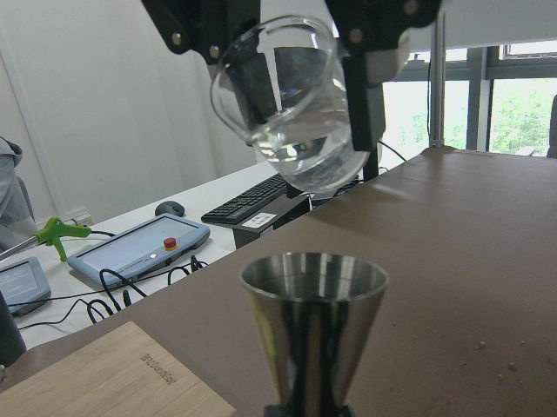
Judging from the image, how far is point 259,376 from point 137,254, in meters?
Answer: 0.603 m
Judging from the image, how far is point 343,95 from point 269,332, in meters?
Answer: 0.086 m
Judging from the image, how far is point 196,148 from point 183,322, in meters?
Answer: 2.087 m
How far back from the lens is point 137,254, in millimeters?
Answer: 974 mm
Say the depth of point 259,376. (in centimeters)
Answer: 46.9 cm
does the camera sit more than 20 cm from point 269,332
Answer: no
